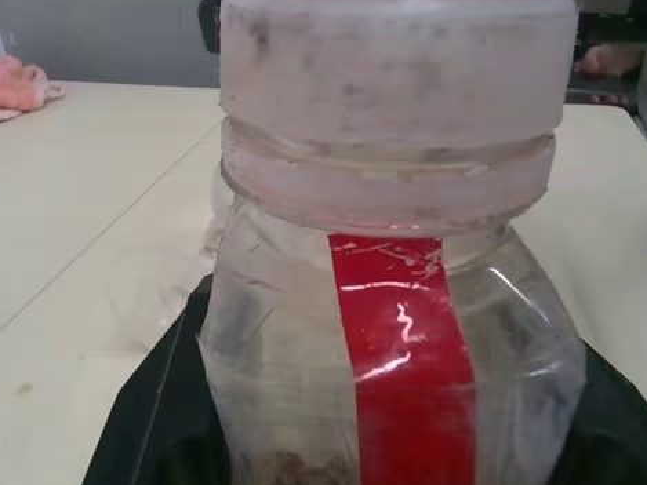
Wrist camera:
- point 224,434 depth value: 6 cm
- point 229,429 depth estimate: 6 cm
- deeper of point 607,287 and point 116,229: Point 116,229
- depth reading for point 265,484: 6 cm
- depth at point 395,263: 6 cm
